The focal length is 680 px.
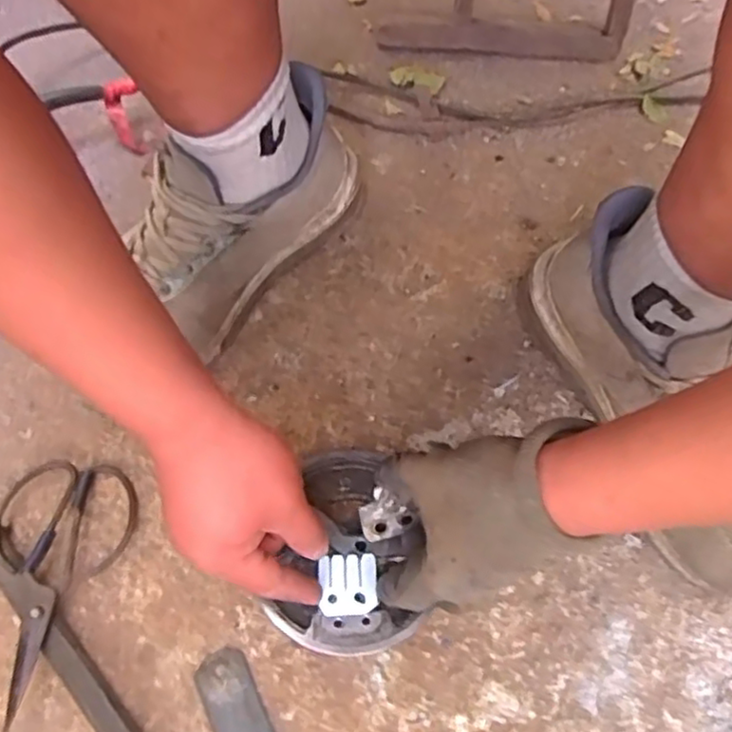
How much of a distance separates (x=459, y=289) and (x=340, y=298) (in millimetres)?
107

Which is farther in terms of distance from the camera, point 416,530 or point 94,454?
point 94,454

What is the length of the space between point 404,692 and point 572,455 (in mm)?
237

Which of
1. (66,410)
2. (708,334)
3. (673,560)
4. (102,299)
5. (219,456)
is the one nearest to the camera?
(102,299)

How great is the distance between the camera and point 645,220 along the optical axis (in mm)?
454

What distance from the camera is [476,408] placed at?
0.562 metres

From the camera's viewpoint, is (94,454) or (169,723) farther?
(94,454)

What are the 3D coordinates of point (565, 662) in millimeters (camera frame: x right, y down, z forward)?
(145, 215, 479)

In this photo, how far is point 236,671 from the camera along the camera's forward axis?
46.7 cm

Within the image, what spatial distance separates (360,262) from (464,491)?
1.005 feet

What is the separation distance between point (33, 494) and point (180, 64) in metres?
0.331

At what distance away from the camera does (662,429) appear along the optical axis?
12.05 inches

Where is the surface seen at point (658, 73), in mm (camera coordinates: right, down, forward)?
(311, -310, 740)

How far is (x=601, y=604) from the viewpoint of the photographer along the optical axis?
19.48 inches

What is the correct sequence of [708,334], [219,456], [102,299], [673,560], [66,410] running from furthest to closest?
[66,410]
[673,560]
[708,334]
[219,456]
[102,299]

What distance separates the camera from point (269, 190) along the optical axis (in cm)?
50.0

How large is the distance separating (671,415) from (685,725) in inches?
11.41

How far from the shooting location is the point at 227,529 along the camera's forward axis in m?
0.387

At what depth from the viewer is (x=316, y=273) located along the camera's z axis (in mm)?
619

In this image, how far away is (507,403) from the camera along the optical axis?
1.853 ft

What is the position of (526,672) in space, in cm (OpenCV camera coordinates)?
(11.5, 22.0, 47.3)

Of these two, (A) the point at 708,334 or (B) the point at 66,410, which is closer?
(A) the point at 708,334

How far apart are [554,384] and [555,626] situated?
19.7cm
